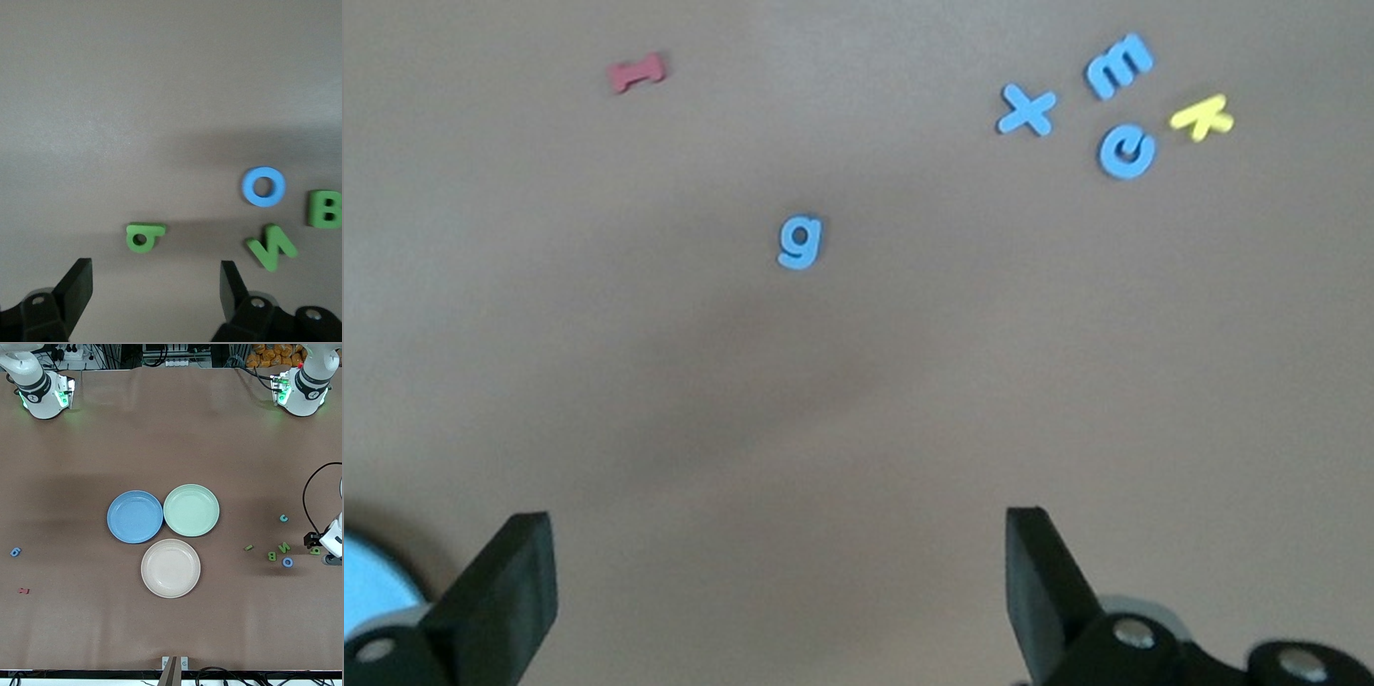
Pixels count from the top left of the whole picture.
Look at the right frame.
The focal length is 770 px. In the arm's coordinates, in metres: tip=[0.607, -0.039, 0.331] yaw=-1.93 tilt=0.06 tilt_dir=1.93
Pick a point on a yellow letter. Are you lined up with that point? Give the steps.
Yellow letter: at (1199, 120)
Going straight down, the gripper lands at: (832, 254)
Error right in the picture ≈ 0.225 m
Error up in the picture ≈ 0.083 m
Picture right, in the arm's axes = (cos(yaw), sin(yaw)) = (cos(-1.93), sin(-1.93)) = (-0.352, -0.936)
Picture up, in the arm's axes = (-sin(yaw), cos(yaw)) = (0.936, -0.352)
Move = error right × picture right + error up × picture up = 0.225 × (-0.352, -0.936) + 0.083 × (0.936, -0.352) = (-0.002, -0.240) m
Target = tip + move = (0.607, -0.039) + (-0.002, -0.240) = (0.605, -0.279) m
Distance to move = √((-0.002)² + (-0.240)²) = 0.240 m
Lined up (within 0.02 m)? 0.240 ≥ 0.02, so no
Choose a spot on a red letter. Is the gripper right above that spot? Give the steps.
Red letter: at (637, 74)
Going straight down, the gripper lands at: (832, 254)
Error right in the picture ≈ -0.118 m
Error up in the picture ≈ 0.114 m
Picture right, in the arm's axes = (cos(yaw), sin(yaw)) = (cos(-1.93), sin(-1.93)) = (-0.352, -0.936)
Picture up, in the arm's axes = (-sin(yaw), cos(yaw)) = (0.936, -0.352)
Move = error right × picture right + error up × picture up = -0.118 × (-0.352, -0.936) + 0.114 × (0.936, -0.352) = (0.148, 0.070) m
Target = tip + move = (0.607, -0.039) + (0.148, 0.070) = (0.755, 0.031) m
Distance to move = √(0.148² + 0.070²) = 0.164 m
Lined up (within 0.02 m)? 0.164 ≥ 0.02, so no
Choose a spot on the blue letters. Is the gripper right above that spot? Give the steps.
Blue letters: at (1026, 112)
Going straight down, the gripper lands at: (832, 254)
Error right in the picture ≈ 0.118 m
Error up in the picture ≈ 0.089 m
Picture right, in the arm's axes = (cos(yaw), sin(yaw)) = (cos(-1.93), sin(-1.93)) = (-0.352, -0.936)
Picture up, in the arm's axes = (-sin(yaw), cos(yaw)) = (0.936, -0.352)
Move = error right × picture right + error up × picture up = 0.118 × (-0.352, -0.936) + 0.089 × (0.936, -0.352) = (0.042, -0.142) m
Target = tip + move = (0.607, -0.039) + (0.042, -0.142) = (0.649, -0.181) m
Distance to move = √(0.042² + (-0.142)²) = 0.148 m
Lined up (within 0.02 m)? 0.148 ≥ 0.02, so no
